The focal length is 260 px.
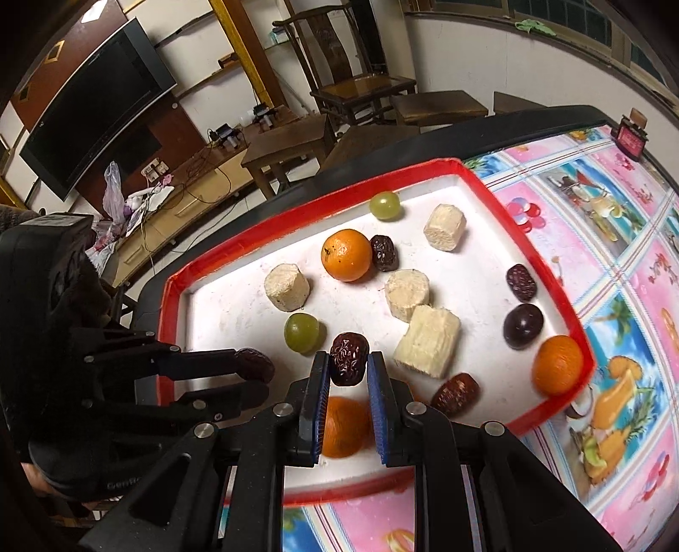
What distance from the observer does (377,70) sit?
1.17 m

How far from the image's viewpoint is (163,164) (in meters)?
1.42

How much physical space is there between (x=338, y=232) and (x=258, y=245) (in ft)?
0.28

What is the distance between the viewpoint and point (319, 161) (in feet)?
3.06

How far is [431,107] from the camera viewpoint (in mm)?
801

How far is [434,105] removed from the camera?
0.81 meters

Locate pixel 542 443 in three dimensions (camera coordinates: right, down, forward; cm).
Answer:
(12.7, 9.7, 11.1)

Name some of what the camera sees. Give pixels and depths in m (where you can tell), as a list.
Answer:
- dark grape [523, 325]: 0.128 m
- small red bottle [632, 134]
- patterned tablecloth [593, 263]
- orange [343, 427]: 0.122 m
- date [455, 395]: 0.126 m

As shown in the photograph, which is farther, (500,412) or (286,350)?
(286,350)

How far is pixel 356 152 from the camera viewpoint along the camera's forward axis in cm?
73.1

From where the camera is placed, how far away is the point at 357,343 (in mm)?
120

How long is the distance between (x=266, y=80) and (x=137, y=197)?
1.24 m

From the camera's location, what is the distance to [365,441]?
14.0cm

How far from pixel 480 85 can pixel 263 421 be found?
1826 millimetres

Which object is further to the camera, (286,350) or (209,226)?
(209,226)

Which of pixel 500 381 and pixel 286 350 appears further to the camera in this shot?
pixel 286 350

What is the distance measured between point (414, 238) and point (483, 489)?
179 millimetres

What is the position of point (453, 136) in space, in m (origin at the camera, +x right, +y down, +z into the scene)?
(0.128, -0.185, 0.254)
